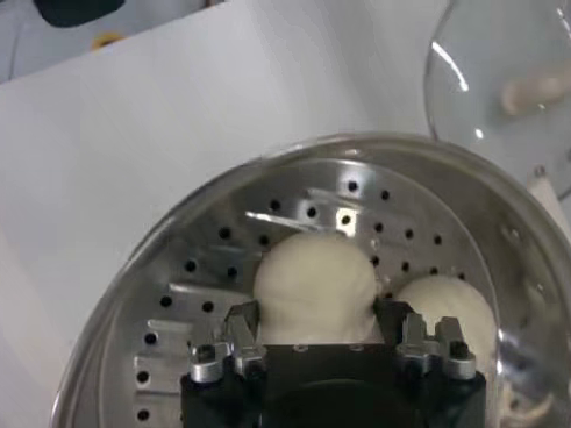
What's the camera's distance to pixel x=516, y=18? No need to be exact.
46 cm
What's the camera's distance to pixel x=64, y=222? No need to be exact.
35 cm
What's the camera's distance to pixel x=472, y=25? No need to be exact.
45 cm
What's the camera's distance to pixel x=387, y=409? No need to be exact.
12 cm
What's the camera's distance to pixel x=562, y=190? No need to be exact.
49 cm
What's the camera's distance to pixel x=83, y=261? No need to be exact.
35 cm
